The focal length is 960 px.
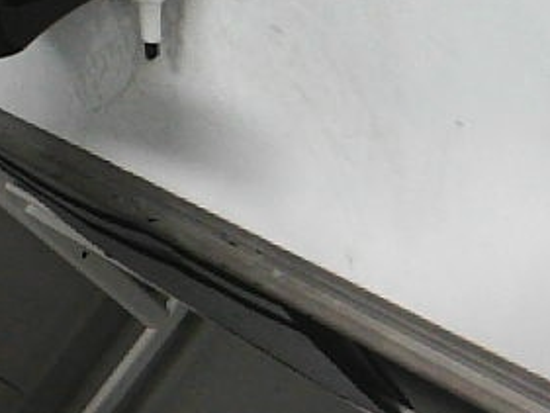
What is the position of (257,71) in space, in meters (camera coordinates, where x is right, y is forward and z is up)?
(-0.006, 0.335, 0.046)

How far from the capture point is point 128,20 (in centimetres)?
38.0

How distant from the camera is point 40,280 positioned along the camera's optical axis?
1.341 metres

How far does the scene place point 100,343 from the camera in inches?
57.24

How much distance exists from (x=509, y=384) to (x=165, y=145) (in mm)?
173

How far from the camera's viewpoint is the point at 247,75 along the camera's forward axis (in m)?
0.340

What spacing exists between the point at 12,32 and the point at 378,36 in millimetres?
110

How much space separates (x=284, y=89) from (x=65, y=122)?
147 millimetres

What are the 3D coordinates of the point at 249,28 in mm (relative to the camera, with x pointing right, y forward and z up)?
(-8, 332, 60)

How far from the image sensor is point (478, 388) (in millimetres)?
292

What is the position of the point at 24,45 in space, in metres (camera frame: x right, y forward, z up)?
(-0.076, 0.305, 0.048)

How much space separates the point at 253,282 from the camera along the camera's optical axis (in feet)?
1.191

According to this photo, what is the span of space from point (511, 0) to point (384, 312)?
11.4 cm

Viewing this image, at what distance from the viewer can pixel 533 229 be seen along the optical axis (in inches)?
10.55

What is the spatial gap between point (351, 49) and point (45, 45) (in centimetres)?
17.9

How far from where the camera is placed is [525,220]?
26.9cm

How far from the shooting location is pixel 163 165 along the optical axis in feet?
1.290

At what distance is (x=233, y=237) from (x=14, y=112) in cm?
15.7
